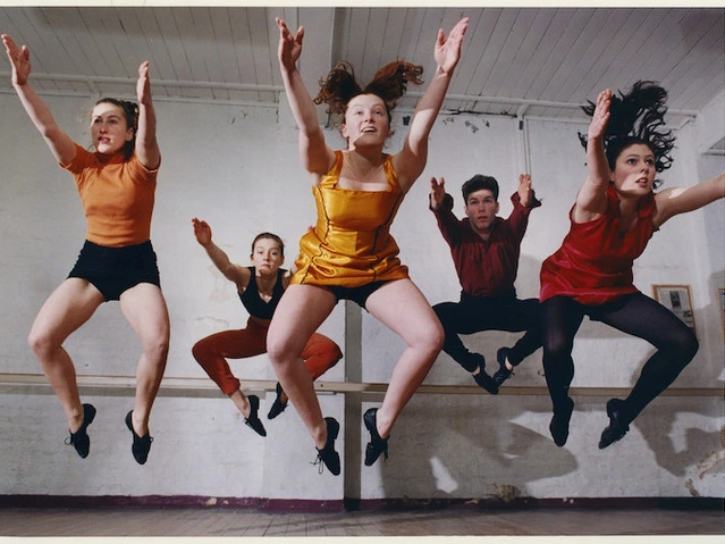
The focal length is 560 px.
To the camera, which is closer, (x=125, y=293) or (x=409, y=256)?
(x=125, y=293)

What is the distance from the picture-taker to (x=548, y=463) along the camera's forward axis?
268 cm

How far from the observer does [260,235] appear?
2.60 metres

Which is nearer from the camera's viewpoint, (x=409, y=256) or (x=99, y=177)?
(x=99, y=177)

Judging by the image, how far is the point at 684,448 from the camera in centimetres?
267

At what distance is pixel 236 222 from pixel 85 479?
4.37 ft

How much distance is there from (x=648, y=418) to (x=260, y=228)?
2.07 meters

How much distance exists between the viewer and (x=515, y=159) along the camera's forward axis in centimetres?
284

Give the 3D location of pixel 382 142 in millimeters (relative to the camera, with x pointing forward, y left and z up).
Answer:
(2243, -81, 516)

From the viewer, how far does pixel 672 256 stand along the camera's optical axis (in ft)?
9.02

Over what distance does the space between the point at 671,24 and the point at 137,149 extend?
7.65 feet

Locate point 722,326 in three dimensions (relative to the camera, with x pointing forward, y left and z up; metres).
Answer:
(2.60, -1.65, -0.25)

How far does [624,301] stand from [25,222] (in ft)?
8.82

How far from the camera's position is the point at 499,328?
2639 millimetres

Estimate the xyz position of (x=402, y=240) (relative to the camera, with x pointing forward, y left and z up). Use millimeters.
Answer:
(2752, -194, 155)

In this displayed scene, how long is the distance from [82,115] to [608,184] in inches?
92.8

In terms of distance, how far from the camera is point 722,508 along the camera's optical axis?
2633 mm

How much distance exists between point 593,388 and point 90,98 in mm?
2654

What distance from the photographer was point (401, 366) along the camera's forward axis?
2156 millimetres

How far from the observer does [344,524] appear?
2.30 meters
